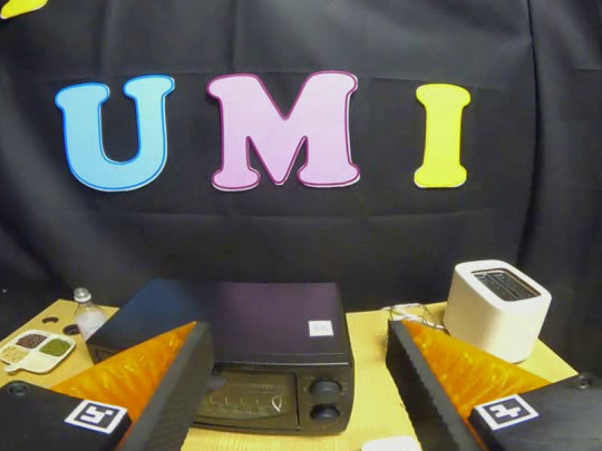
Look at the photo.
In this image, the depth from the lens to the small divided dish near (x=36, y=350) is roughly 56.4 cm.
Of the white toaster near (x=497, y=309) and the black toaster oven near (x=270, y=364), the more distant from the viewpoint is the white toaster.
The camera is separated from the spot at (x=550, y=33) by 84.0 cm.
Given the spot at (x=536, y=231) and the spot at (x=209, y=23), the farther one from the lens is the spot at (x=536, y=231).
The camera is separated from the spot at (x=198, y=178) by 87.0 cm.
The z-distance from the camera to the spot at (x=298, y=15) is 78.1 cm.
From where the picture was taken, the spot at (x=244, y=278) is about 94.1 cm away.
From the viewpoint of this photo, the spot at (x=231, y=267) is 93.0 cm away.
